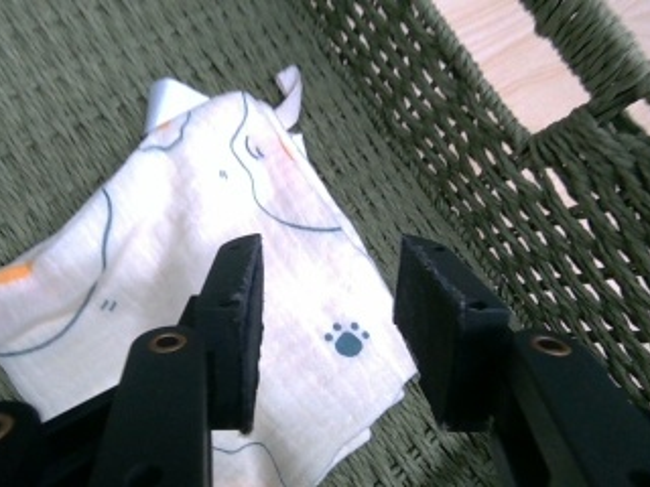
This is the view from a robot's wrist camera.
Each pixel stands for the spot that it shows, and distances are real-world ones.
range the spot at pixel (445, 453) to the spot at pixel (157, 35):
9.5in
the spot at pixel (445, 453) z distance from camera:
8.1in
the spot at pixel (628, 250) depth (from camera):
6.5in
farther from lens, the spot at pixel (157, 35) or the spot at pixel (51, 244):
The spot at pixel (157, 35)
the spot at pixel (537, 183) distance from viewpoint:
7.1in
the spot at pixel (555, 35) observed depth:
5.5in
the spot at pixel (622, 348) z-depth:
7.6in
